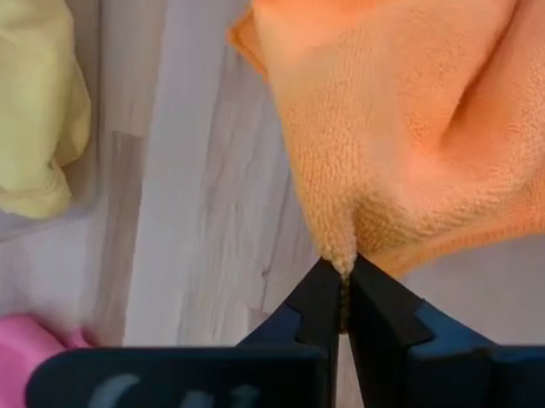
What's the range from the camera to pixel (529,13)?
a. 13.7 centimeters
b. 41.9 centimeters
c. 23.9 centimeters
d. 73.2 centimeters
a
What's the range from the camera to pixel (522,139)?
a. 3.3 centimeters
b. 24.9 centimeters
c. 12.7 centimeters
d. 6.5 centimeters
c
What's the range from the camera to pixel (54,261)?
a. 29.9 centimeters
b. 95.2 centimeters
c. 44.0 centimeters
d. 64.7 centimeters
a
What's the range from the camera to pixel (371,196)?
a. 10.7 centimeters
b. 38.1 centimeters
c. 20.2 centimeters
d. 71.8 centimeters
a
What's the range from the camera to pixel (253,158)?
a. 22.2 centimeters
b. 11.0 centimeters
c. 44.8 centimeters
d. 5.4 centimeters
a
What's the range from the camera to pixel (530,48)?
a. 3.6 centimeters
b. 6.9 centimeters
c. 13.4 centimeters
c
